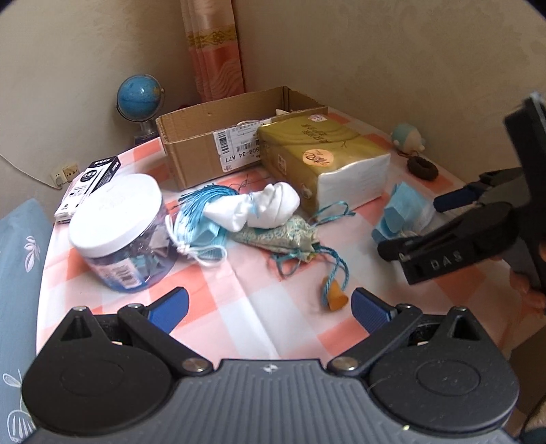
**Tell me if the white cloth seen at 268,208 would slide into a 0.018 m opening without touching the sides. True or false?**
false

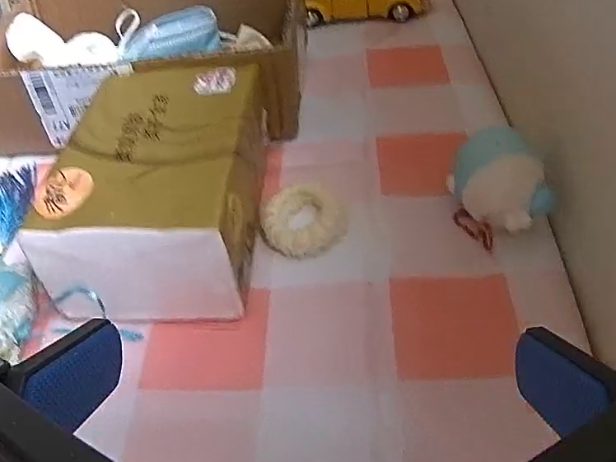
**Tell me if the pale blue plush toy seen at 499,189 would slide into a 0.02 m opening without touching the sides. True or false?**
false

